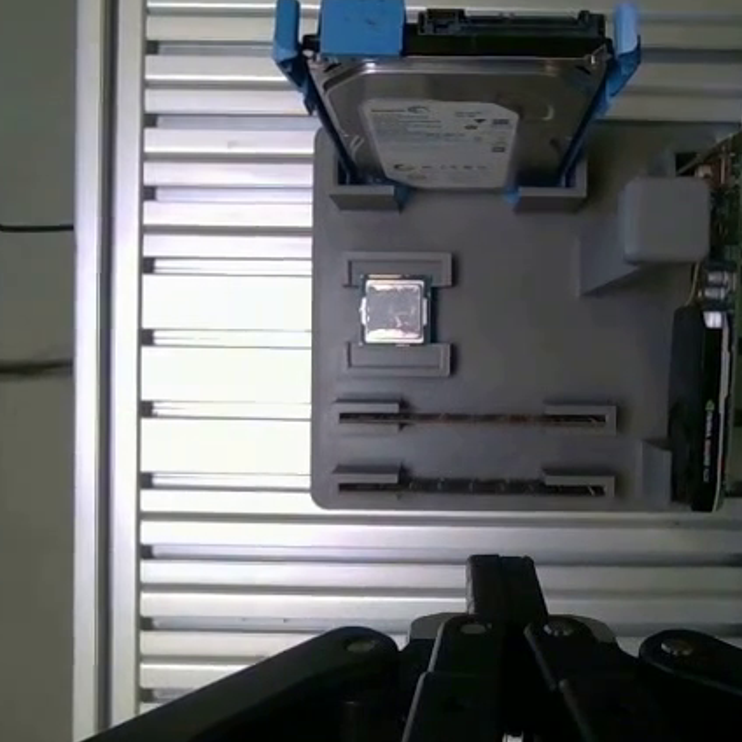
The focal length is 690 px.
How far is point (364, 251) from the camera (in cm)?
36.4
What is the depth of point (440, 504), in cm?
37.3
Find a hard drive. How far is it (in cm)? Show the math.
Pixel: (441, 102)
Edge pixels: (302, 89), (609, 100)
Span in the image = √((609 - 302)² + (100 - 89)²) = 307 px
Physical span ≈ 11.0 cm
Depth = focal length × physical span / span in the image = 690 × 11.0 / 307 = 24.7 cm
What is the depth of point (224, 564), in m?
0.380
